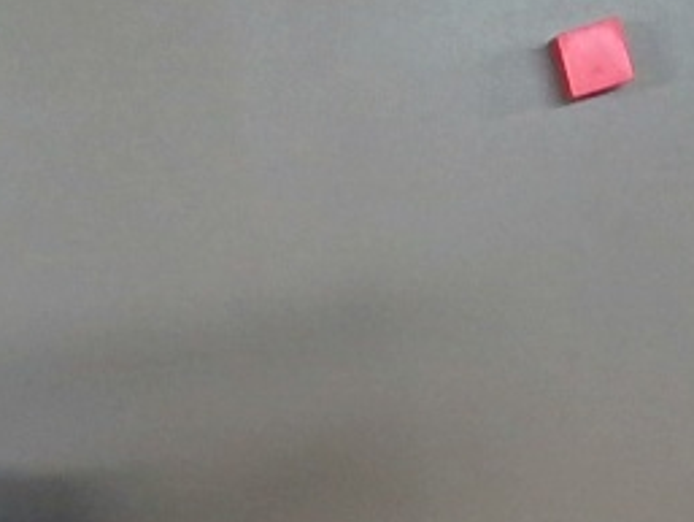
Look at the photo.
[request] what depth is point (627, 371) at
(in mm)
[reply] 618
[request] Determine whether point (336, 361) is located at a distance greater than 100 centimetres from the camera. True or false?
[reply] false
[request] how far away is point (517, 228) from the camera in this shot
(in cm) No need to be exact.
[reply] 61
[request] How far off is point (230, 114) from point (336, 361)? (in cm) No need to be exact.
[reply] 16
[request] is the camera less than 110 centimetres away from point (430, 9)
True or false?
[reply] true
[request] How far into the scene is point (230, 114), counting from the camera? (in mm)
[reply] 623
